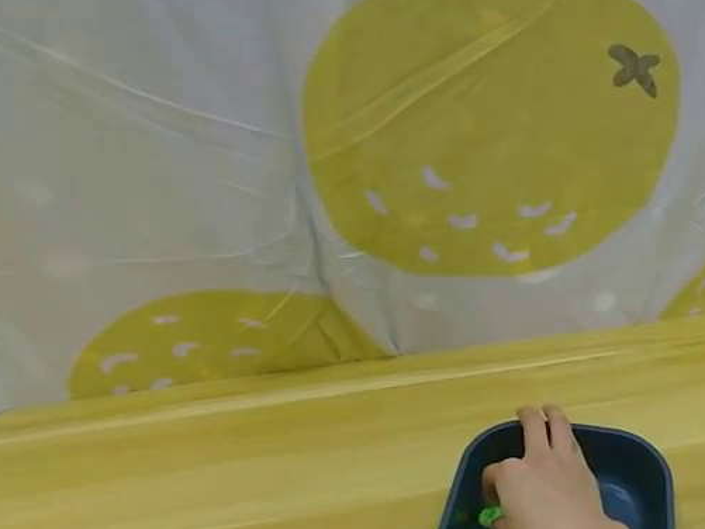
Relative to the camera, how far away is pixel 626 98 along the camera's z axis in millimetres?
529

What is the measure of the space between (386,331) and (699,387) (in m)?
0.327

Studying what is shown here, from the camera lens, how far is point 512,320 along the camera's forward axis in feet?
2.275

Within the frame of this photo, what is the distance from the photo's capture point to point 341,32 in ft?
1.596

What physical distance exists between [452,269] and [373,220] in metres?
0.099

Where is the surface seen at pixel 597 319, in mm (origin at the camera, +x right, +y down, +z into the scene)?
(262, 71, 701)

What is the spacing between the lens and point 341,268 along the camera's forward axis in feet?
2.121

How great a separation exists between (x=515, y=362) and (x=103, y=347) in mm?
379

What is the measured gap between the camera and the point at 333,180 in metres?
0.574

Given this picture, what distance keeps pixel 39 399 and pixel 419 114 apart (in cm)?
46.8

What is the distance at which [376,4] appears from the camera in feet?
1.562

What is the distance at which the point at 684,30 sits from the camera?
49.2cm

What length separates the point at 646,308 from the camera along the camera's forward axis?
2.262 ft

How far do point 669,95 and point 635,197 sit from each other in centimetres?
11.7

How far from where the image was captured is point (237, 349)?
2.312ft

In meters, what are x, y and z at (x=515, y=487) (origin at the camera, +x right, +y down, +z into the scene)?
(0.108, 0.169, 0.452)

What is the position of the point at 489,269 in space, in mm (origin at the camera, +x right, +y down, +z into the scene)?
(129, 6, 646)

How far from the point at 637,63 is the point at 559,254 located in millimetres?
221
